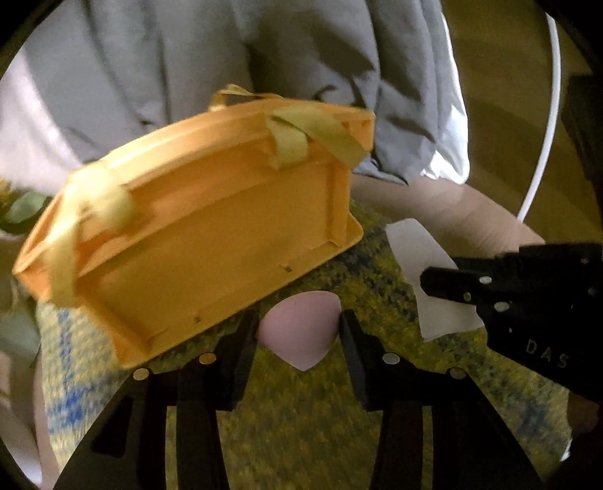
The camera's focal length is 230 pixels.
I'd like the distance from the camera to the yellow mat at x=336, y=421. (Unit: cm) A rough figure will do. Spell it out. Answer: Thirteen centimetres.
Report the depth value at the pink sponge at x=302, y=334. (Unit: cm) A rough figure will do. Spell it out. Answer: Eleven centimetres.
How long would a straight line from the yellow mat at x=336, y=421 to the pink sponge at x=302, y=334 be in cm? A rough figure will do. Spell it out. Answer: Nine centimetres.
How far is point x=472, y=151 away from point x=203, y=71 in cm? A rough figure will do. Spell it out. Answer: Forty-eight centimetres.
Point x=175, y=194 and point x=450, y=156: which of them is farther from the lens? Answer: Point x=450, y=156.
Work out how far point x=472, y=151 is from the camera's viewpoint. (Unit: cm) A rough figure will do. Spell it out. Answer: Thirty-two centimetres.
